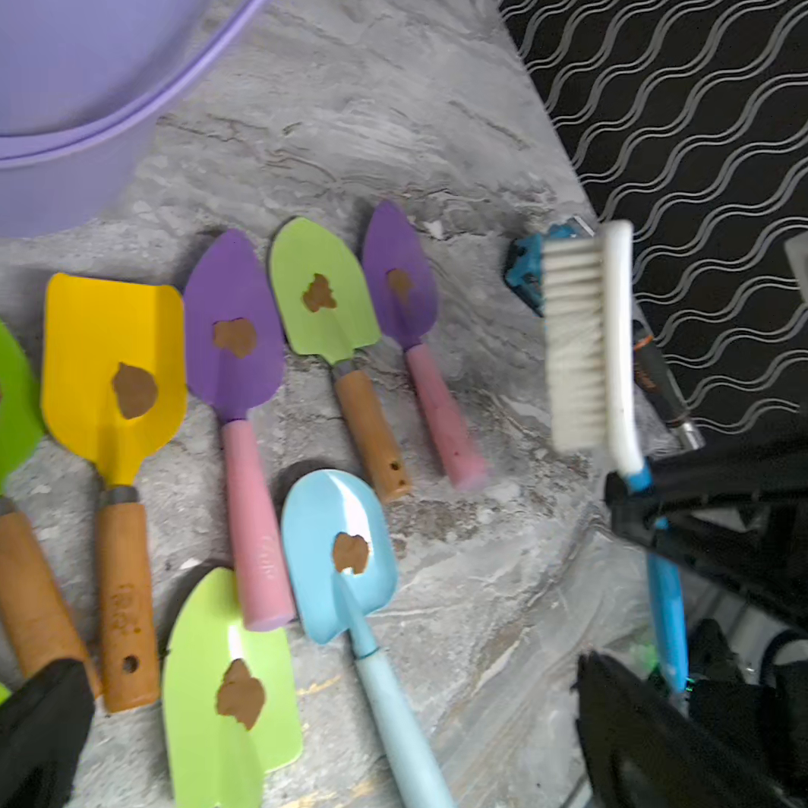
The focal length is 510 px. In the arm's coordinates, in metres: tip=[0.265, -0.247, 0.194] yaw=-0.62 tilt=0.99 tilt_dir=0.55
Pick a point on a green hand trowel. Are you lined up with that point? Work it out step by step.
Green hand trowel: pixel (231, 708)
Spot straight below the gripper: (156, 661)
Offset right in the image ≈ 0.045 m
Offset up in the image ≈ -0.022 m
Image right, in the arm's axes = (cos(yaw), sin(yaw)) = (cos(-0.62), sin(-0.62)) = (0.814, -0.581)
Image up, in the arm's axes = (-sin(yaw), cos(yaw)) = (0.581, 0.814)
Move = offset right × image right + offset up × image up = 0.045 × (0.814, -0.581) + (-0.022) × (0.581, 0.814) = (0.024, -0.044) m
Target = tip + move = (0.265, -0.247) + (0.024, -0.044) = (0.289, -0.291) m
Distance to move = √(0.024² + (-0.044)²) = 0.050 m
Lined up (within 0.02 m)? 0.050 ≥ 0.02, so no
